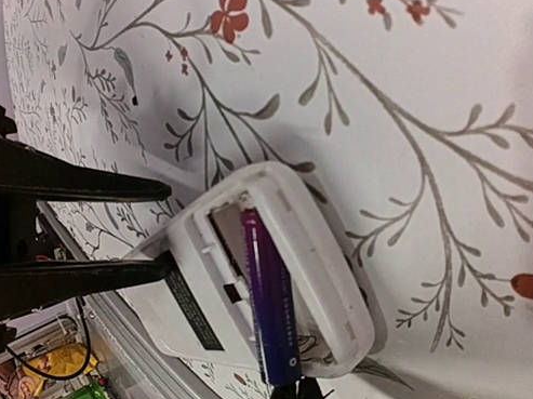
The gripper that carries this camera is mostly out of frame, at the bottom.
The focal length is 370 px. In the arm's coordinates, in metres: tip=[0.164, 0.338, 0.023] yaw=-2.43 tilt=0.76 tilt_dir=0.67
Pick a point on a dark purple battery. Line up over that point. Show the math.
Dark purple battery: pixel (269, 277)
Where the gripper would land: (330, 360)
Gap right in the picture ~ -0.006 m
Gap up in the picture ~ 0.036 m
Picture right, in the arm's axes = (cos(yaw), sin(yaw)) = (cos(-2.43), sin(-2.43)) = (-0.757, -0.653)
Picture up, in the arm's axes = (-sin(yaw), cos(yaw)) = (0.653, -0.757)
Move = gap right * picture right + gap up * picture up = -0.006 * (-0.757, -0.653) + 0.036 * (0.653, -0.757) = (0.028, -0.023) m
Goal = tip + move = (0.164, 0.338) + (0.028, -0.023) = (0.192, 0.315) m
Length of the move = sqrt(0.028**2 + (-0.023)**2) = 0.036 m
Lined up to begin with (within 0.02 m)? 0.036 >= 0.02, so no
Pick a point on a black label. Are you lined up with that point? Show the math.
Black label: pixel (180, 289)
Where the gripper would land: (330, 360)
Gap right in the picture ~ -0.047 m
Gap up in the picture ~ 0.013 m
Picture right, in the arm's axes = (cos(yaw), sin(yaw)) = (cos(-2.43), sin(-2.43)) = (-0.757, -0.653)
Picture up, in the arm's axes = (-sin(yaw), cos(yaw)) = (0.653, -0.757)
Move = gap right * picture right + gap up * picture up = -0.047 * (-0.757, -0.653) + 0.013 * (0.653, -0.757) = (0.044, 0.021) m
Goal = tip + move = (0.164, 0.338) + (0.044, 0.021) = (0.208, 0.359) m
Length of the move = sqrt(0.044**2 + 0.021**2) = 0.049 m
Lined up (within 0.02 m)? 0.049 >= 0.02, so no
